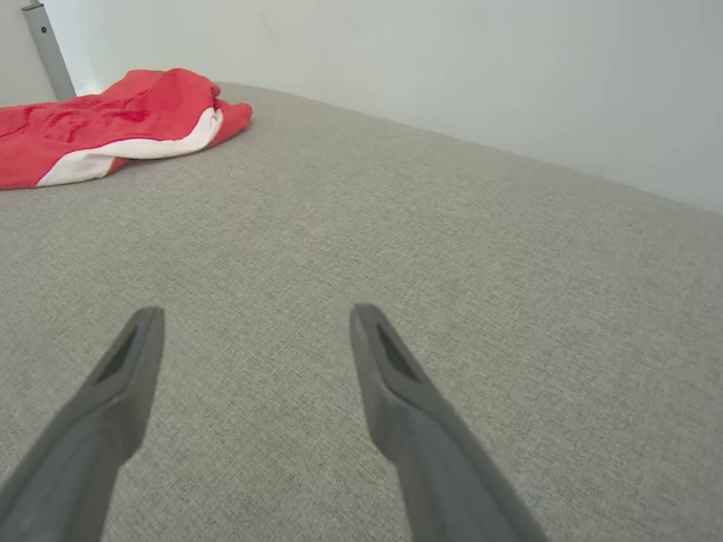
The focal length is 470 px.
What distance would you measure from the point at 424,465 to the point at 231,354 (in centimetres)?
16.9

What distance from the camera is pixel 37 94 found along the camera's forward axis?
0.911 metres

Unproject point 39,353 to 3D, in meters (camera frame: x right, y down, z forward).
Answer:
(-0.179, 0.045, 0.229)

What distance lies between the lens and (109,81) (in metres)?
0.964

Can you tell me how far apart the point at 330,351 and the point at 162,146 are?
0.258 metres

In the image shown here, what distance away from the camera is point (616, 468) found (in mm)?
190

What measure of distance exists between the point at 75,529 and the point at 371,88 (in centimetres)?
64.4

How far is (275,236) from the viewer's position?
0.964ft

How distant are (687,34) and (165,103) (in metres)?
0.459

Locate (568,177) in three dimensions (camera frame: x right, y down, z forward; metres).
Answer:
(0.150, -0.068, 0.378)

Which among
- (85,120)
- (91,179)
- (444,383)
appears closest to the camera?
(444,383)

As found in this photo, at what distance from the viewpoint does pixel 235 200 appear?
32.6 centimetres

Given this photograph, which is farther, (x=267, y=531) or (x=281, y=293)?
(x=281, y=293)

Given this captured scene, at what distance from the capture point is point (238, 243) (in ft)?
0.945

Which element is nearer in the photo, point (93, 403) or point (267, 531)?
point (93, 403)

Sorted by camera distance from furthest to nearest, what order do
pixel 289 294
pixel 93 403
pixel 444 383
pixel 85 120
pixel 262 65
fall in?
1. pixel 262 65
2. pixel 85 120
3. pixel 289 294
4. pixel 444 383
5. pixel 93 403

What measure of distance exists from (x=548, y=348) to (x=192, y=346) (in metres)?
0.173

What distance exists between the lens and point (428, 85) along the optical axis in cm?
59.2

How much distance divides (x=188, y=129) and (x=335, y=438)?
0.313m

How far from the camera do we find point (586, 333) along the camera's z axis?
241mm

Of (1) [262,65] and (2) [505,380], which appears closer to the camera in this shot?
(2) [505,380]

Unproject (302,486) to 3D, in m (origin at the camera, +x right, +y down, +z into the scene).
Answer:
(-0.023, 0.087, 0.179)

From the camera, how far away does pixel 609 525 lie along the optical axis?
173 millimetres
